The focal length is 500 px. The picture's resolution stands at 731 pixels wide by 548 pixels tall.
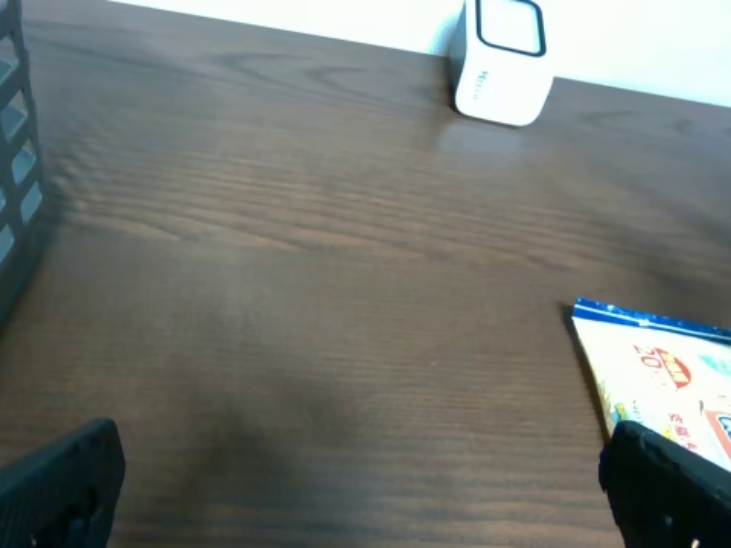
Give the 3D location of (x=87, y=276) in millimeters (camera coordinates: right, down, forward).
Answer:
(-152, 1, 267)

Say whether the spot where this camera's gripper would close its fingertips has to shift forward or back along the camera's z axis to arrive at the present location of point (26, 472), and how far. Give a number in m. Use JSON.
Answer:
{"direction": "back", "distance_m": 0.025}

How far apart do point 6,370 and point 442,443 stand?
0.209 m

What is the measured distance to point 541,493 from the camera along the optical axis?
24.3 cm

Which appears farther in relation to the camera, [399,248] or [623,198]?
[623,198]

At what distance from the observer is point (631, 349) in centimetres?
28.9

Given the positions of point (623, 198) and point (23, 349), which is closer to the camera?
point (23, 349)

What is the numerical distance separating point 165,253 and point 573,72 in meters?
0.564

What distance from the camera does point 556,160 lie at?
475 mm

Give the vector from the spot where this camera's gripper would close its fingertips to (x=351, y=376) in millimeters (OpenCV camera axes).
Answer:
(-5, 21, 168)

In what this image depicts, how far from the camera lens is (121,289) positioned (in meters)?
0.266

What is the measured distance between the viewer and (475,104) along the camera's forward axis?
0.479 meters

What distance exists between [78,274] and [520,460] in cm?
25.5

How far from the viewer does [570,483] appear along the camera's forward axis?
250 mm

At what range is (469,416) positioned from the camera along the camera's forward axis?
0.864 feet

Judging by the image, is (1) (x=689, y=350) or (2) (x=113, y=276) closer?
(2) (x=113, y=276)

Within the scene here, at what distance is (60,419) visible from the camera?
21.4cm

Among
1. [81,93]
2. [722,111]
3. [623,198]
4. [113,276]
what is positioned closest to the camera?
[113,276]

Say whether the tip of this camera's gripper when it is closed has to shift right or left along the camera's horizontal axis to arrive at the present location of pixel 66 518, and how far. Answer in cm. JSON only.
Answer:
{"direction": "left", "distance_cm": 4.8}

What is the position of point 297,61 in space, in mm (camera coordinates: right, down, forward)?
(-68, -213, 495)

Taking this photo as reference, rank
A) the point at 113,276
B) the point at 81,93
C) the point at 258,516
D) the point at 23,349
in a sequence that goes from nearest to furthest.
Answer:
the point at 258,516, the point at 23,349, the point at 113,276, the point at 81,93

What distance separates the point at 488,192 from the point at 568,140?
0.525ft

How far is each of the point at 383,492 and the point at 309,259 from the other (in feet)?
0.484

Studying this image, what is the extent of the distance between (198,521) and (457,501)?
116mm

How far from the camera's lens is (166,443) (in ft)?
0.715

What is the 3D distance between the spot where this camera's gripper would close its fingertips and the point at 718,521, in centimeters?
5.8

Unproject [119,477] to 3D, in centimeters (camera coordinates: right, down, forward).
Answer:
(-4.8, 4.0, 9.5)
